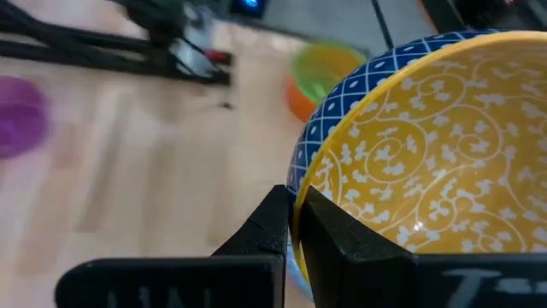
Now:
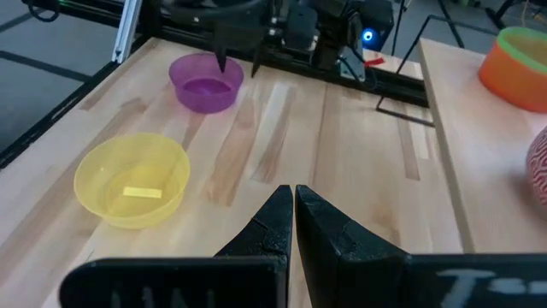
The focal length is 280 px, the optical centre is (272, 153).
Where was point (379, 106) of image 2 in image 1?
[225, 101]
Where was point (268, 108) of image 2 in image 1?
[94, 130]
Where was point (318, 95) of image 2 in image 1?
[156, 98]
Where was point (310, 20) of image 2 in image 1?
moved
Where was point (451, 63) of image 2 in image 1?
[264, 76]
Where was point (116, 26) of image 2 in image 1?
out of view
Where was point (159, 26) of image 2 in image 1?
out of view
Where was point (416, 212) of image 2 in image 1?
hidden
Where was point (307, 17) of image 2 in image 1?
moved
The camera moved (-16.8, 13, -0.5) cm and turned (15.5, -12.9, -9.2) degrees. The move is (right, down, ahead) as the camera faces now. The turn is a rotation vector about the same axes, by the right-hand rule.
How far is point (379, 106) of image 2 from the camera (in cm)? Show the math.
Match in image 1: (225, 101)
Lens distortion: small
With the camera's turn undone = (225, 101) rotated by (-15.5, 12.9, 9.2) degrees = (291, 176)
Disparity in x = 291 - 379 = -88 px
Pixels from centre = 291 - 272 = 19 px
Depth = (focal length · move right - pixels from centre · move ahead) / disparity = (280 · (-16.8) - 19 · (-0.5)) / (-88) = (-4704 - (-9.5)) / (-88) = -4694.5 / (-88) = 53.3 cm
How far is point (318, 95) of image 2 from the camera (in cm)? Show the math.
Match in image 1: (156, 98)
Lens distortion: small
With the camera's turn undone = (156, 98) rotated by (-15.5, 12.9, 9.2) degrees = (230, 164)
Disparity in x = 230 - 318 = -88 px
Pixels from centre = 230 - 272 = -42 px
Depth = (focal length · move right - pixels from centre · move ahead) / disparity = (280 · (-16.8) - (-42) · (-0.5)) / (-88) = (-4704 - 21) / (-88) = -4725 / (-88) = 53.7 cm
